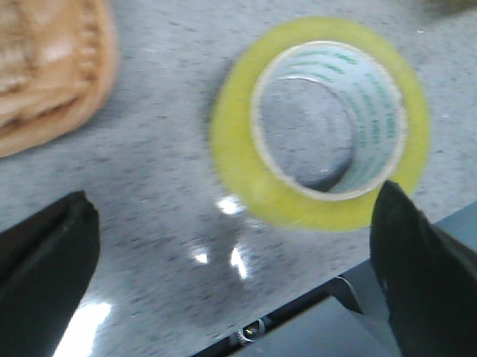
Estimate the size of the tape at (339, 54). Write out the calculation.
Physical span ~ 11.3 cm
Edge pixels: (213, 111), (429, 134)
Apparent span = sqrt((429 - 213)**2 + (134 - 111)**2) = 217 px
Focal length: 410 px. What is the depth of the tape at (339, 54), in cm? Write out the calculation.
Distance = focal length * physical span / apparent span = 410 * 11.3 / 217 = 21.4 cm
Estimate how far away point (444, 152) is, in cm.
27.3
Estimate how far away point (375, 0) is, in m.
0.288
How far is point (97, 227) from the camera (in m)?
0.100
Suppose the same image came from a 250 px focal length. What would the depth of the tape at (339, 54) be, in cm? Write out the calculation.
Distance = focal length * physical span / apparent span = 250 * 11.3 / 217 = 13.0 cm
